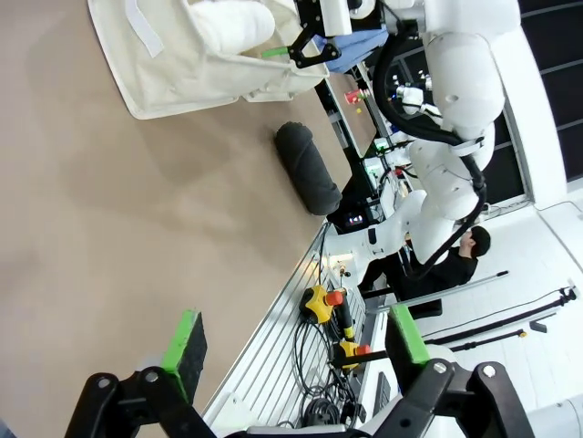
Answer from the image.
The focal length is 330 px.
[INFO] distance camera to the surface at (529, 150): 3325 mm.
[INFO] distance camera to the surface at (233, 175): 519 mm.
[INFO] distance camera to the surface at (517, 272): 2867 mm.
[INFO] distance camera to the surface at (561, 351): 1862 mm.
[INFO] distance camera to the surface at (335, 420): 772 mm.
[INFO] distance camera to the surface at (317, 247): 1069 mm.
